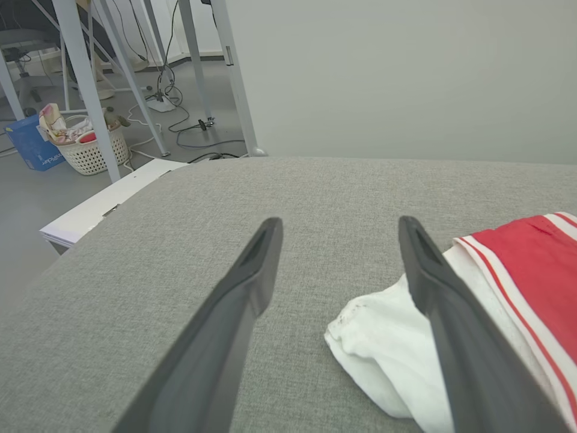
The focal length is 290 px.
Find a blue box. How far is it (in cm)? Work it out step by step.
Pixel: (34, 144)
Opposite edges: (20, 121), (48, 168)
Size in the image = √((48 - 20)² + (168 - 121)²) = 55 px
Real size ≈ 20.5 cm
Distance from the camera = focal length × real size / size in the image = 290 × 20.5 / 55 = 108.1 cm
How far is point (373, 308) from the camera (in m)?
0.180
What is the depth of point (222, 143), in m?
1.316
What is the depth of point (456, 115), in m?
0.532
